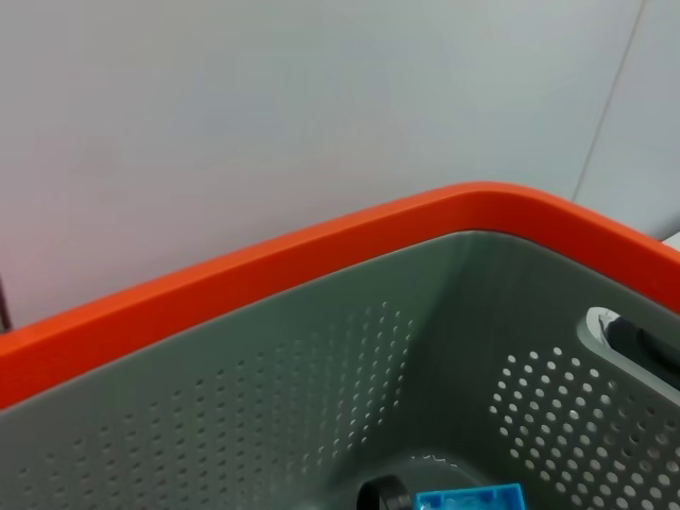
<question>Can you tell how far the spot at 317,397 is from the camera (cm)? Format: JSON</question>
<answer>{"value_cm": 32.7}</answer>
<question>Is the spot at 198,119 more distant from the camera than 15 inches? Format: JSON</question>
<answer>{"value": false}</answer>
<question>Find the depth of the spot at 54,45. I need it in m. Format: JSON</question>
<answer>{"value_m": 0.200}</answer>
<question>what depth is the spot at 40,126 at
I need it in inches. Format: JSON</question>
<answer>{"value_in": 8.2}</answer>
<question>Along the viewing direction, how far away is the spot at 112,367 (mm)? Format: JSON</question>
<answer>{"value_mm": 234}</answer>
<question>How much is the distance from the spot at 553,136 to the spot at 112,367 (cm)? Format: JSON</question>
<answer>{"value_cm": 31.8}</answer>
